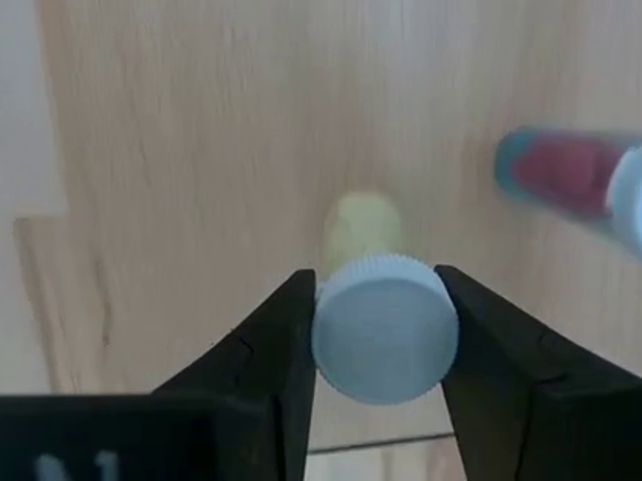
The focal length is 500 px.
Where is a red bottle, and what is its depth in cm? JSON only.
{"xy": [560, 169], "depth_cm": 11.9}
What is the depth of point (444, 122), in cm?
14.4
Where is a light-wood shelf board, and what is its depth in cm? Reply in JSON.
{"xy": [204, 95], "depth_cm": 13.6}
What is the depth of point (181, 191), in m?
0.14
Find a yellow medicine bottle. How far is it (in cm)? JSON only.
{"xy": [362, 218], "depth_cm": 14.2}
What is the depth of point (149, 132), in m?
0.14
